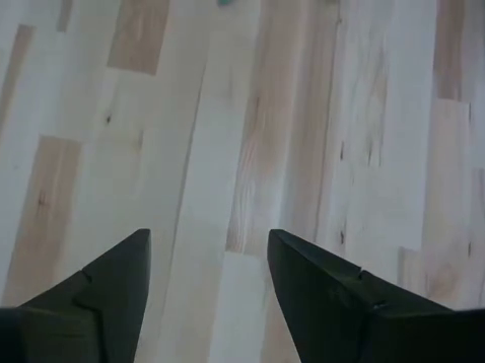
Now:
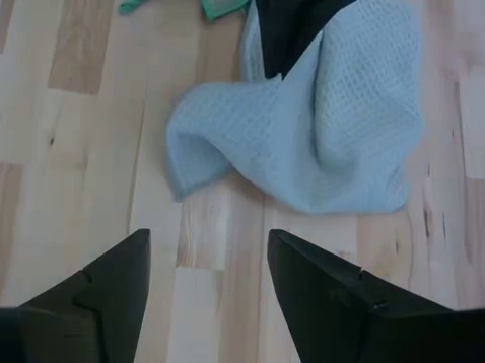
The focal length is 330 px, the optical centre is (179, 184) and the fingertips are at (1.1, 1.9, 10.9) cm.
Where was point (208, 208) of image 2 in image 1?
[261, 189]
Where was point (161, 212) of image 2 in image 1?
[214, 191]
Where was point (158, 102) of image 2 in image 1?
[216, 83]
